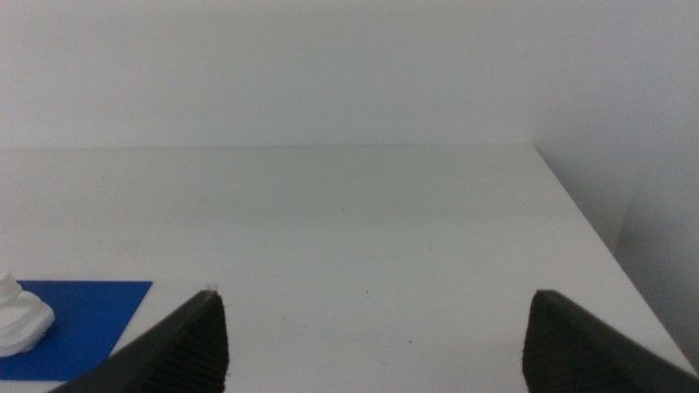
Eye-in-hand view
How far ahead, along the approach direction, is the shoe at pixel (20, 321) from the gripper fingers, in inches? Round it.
7 in

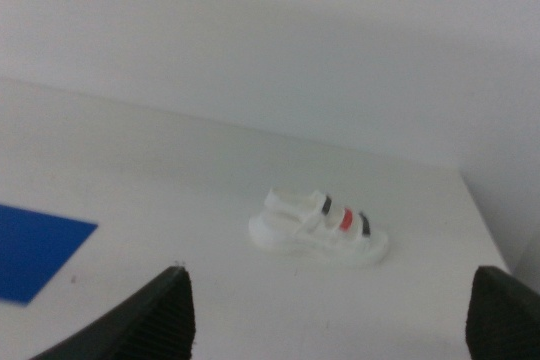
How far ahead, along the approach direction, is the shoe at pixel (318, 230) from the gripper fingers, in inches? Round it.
11 in

